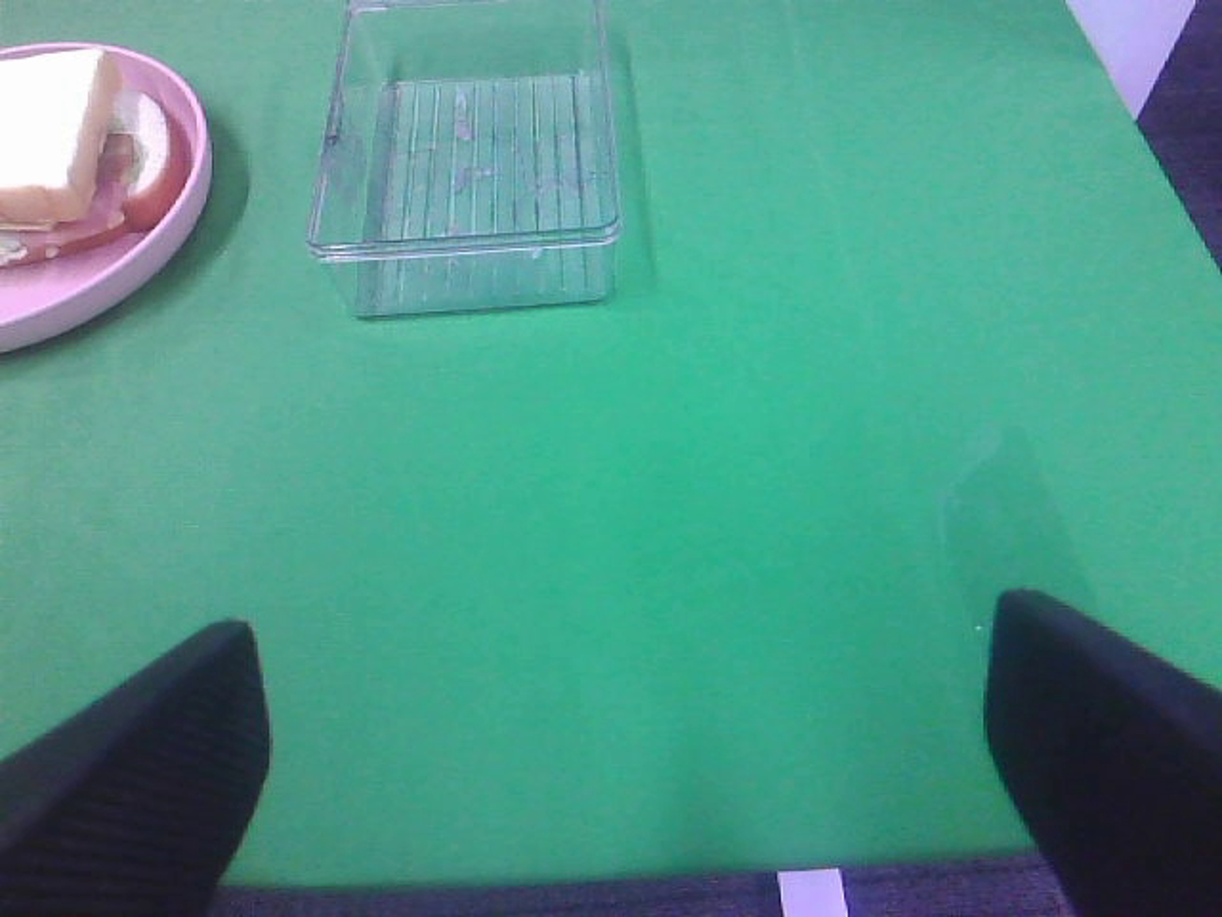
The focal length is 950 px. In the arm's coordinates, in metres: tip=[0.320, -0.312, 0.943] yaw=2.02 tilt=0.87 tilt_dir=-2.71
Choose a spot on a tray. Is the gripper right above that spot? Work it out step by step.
Tray: pixel (468, 256)
Going straight down, the gripper lands at: (583, 849)
Gap right in the image: about -0.052 m
Gap up in the image: about 0.231 m
Image right, in the arm's axes = (cos(yaw), sin(yaw)) = (cos(2.02), sin(2.02)) = (-0.434, 0.901)
Image up, in the arm's axes = (-sin(yaw), cos(yaw)) = (-0.901, -0.434)
Move = gap right * image right + gap up * image up = -0.052 * (-0.434, 0.901) + 0.231 * (-0.901, -0.434) = (-0.186, -0.147) m
Target = tip + move = (0.320, -0.312) + (-0.186, -0.147) = (0.134, -0.459) m
Length of the move = sqrt((-0.186)^2 + (-0.147)^2) = 0.237 m
Lined up (within 0.02 m)? 0.237 >= 0.02, so no
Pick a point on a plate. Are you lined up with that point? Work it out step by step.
Plate: pixel (176, 213)
Going straight down, the gripper lands at: (583, 849)
Gap right in the image: about -0.189 m
Gap up in the image: about 0.270 m
Image right, in the arm's axes = (cos(yaw), sin(yaw)) = (cos(2.02), sin(2.02)) = (-0.434, 0.901)
Image up, in the arm's axes = (-sin(yaw), cos(yaw)) = (-0.901, -0.434)
Move = gap right * image right + gap up * image up = -0.189 * (-0.434, 0.901) + 0.270 * (-0.901, -0.434) = (-0.161, -0.287) m
Target = tip + move = (0.320, -0.312) + (-0.161, -0.287) = (0.159, -0.599) m
Length of the move = sqrt((-0.161)^2 + (-0.287)^2) = 0.329 m
Lined up (within 0.02 m)? 0.329 >= 0.02, so no
